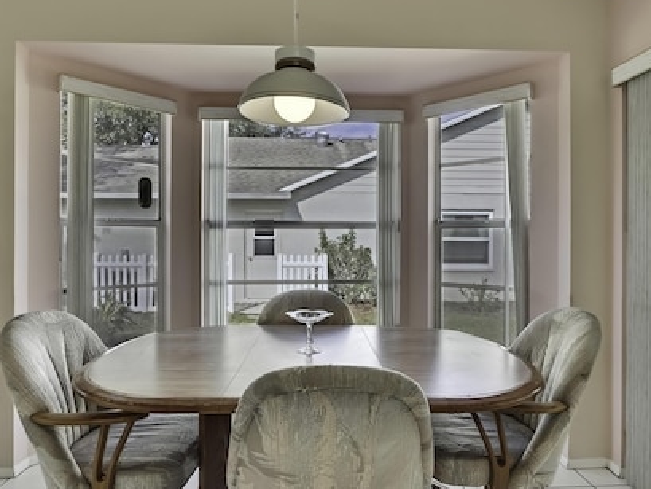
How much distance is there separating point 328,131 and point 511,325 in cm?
188

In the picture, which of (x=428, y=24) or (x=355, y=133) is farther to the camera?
(x=355, y=133)

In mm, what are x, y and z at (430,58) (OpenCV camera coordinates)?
(620, -1100, 3021)

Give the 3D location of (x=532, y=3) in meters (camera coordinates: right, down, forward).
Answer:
(1.18, -1.37, 2.91)

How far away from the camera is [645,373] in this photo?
8.60 ft

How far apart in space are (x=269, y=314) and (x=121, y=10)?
188 cm

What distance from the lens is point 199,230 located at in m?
3.72

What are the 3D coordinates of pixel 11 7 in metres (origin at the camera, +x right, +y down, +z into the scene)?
(-1.72, -1.30, 2.83)

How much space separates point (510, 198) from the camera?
10.8 feet

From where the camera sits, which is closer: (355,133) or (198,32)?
(198,32)

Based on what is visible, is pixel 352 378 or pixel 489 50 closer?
pixel 352 378

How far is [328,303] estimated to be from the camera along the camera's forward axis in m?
2.95

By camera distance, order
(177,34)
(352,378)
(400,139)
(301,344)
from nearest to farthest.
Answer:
(352,378) → (301,344) → (177,34) → (400,139)

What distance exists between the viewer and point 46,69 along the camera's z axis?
301cm

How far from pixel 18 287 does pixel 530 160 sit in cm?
309

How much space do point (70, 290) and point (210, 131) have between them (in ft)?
4.71

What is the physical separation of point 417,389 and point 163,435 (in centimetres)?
117

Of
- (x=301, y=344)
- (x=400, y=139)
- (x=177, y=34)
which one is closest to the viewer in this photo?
(x=301, y=344)

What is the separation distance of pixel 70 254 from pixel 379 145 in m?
2.21

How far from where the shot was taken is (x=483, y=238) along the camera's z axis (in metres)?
3.50

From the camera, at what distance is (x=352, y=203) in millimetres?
3856

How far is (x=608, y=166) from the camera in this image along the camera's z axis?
2.91m

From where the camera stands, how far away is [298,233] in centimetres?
385
